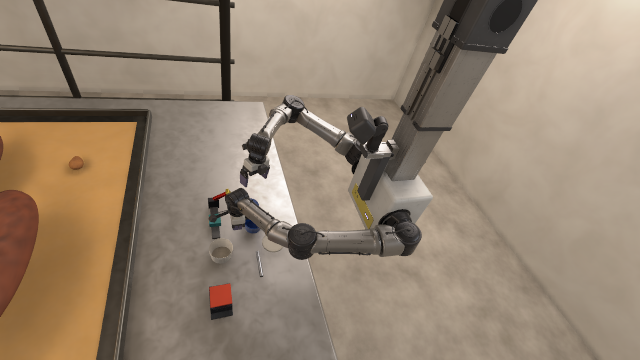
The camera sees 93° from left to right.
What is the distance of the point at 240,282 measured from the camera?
1.257 m

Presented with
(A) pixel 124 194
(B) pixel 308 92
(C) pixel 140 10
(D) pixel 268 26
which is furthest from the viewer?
(B) pixel 308 92

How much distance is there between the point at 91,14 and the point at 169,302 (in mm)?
2784

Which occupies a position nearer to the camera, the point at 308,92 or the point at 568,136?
the point at 568,136

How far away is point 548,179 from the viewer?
2.391 meters

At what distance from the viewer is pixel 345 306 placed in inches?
81.14

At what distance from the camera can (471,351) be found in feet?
6.629

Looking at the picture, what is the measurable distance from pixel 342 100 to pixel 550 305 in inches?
118.36

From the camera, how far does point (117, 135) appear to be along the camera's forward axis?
1.670 meters

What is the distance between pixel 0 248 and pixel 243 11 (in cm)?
271.3

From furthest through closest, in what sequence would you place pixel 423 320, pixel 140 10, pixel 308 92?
1. pixel 308 92
2. pixel 140 10
3. pixel 423 320

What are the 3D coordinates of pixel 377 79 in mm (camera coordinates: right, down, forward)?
(753, -1317, 3963)

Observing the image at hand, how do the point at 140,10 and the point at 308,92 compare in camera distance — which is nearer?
the point at 140,10

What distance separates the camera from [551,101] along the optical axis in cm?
233.0

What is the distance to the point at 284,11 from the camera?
304.1 centimetres

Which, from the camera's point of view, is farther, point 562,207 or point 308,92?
point 308,92

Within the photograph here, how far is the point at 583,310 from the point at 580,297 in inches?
3.63

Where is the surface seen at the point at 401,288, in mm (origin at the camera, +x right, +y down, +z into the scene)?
(604, 804, 2241)

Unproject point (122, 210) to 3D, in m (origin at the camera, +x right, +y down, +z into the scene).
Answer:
(-0.891, 0.138, 1.364)

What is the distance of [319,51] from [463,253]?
258.3cm

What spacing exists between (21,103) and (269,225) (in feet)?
5.733

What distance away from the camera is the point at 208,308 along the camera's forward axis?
3.812ft

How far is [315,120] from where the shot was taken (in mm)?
1378
